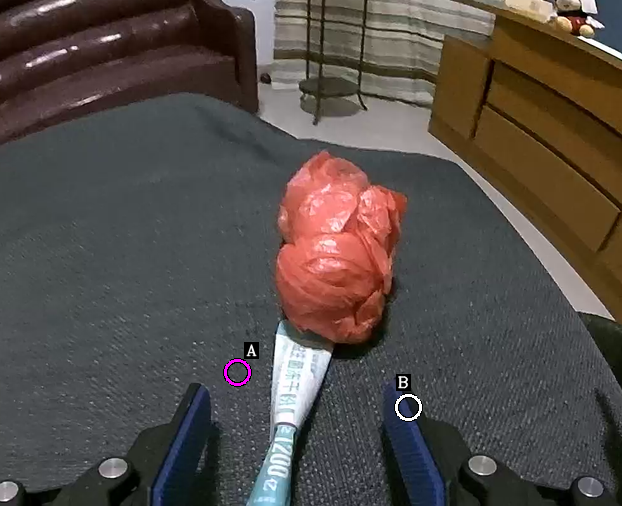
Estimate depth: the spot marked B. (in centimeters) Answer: 9.7
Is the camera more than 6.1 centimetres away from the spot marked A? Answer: Yep
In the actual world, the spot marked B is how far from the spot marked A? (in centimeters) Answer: 6.8
